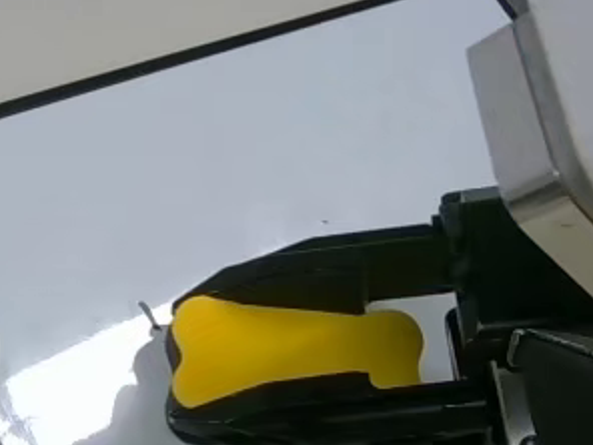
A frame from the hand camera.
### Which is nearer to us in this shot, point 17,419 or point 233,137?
Point 17,419.

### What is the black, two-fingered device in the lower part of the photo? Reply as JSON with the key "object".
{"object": "gripper"}

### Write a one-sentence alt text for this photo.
A black robotic gripper holds a yellow bone-shaped object over a glossy, pale surface.

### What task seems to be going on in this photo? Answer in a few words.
Gripping a yellow bone-shaped object

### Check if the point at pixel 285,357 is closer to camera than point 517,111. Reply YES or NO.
NO.

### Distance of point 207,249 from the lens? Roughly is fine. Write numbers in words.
Twenty-two centimetres.

